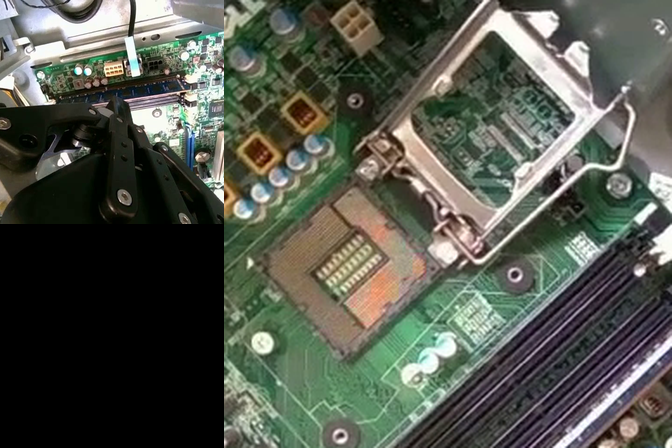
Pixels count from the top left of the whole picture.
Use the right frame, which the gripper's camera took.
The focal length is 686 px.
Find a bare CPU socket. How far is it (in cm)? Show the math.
Position in the image: (349, 265)
Edges: (306, 220), (392, 317)
Apparent size = √((392 - 306)² + (317 - 220)²) = 130 px
True size ≈ 4.0 cm
Distance from the camera = focal length · true size / apparent size = 686 · 4.0 / 130 = 21.1 cm
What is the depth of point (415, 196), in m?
0.21
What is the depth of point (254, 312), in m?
0.21
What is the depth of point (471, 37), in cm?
19.5
